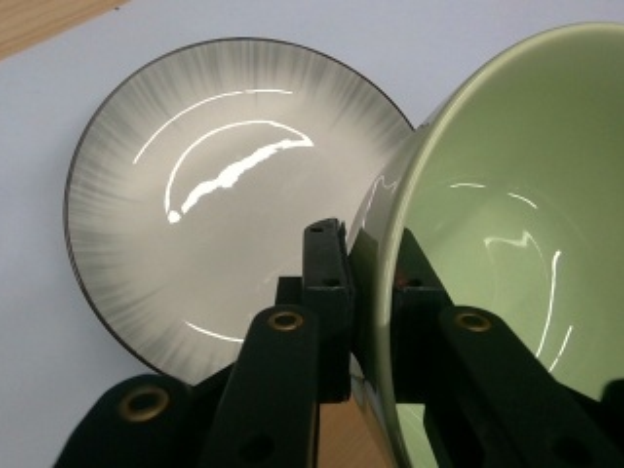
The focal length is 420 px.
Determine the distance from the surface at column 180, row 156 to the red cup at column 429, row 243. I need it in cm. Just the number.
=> no red cup in this image
